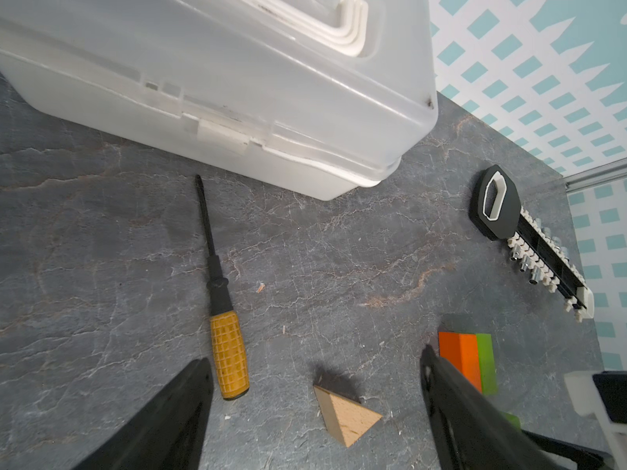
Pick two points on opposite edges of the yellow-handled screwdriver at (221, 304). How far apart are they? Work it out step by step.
Physical size ≈ 16.1 cm
Edge pixels: (200, 176), (237, 397)
Size in the image = √((237 - 200)² + (397 - 176)²) = 224 px
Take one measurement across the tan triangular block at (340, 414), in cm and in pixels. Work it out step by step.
Physical size ≈ 3.4 cm
Edge pixels: (330, 434), (349, 398)
Size in the image = √((349 - 330)² + (434 - 398)²) = 41 px
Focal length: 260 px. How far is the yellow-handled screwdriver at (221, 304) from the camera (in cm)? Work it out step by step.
Depth = focal length × physical size / size in the image = 260 × 16.1 / 224 = 18.7 cm
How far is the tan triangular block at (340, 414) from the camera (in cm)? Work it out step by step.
Depth = focal length × physical size / size in the image = 260 × 3.4 / 41 = 21.6 cm
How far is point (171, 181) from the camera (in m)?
0.210
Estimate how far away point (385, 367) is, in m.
0.270
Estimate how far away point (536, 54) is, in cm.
40.7
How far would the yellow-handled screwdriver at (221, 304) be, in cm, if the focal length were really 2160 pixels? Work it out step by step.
Depth = focal length × physical size / size in the image = 2160 × 16.1 / 224 = 155.2 cm
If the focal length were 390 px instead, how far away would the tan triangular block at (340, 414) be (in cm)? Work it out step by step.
Depth = focal length × physical size / size in the image = 390 × 3.4 / 41 = 32.3 cm
